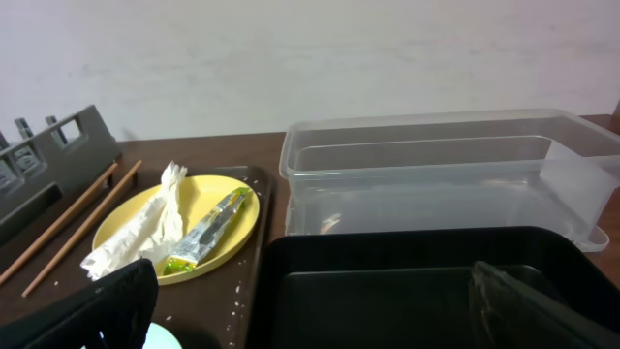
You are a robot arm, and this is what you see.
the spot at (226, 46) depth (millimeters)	540
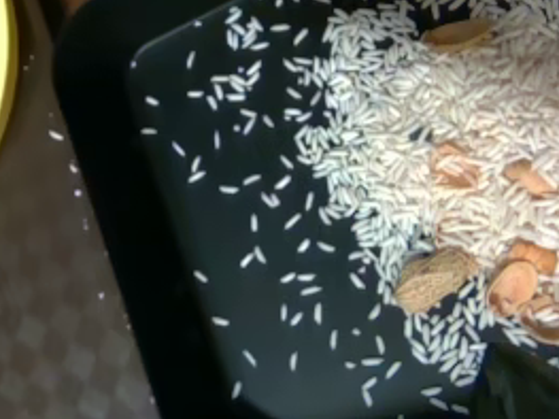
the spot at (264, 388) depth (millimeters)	254
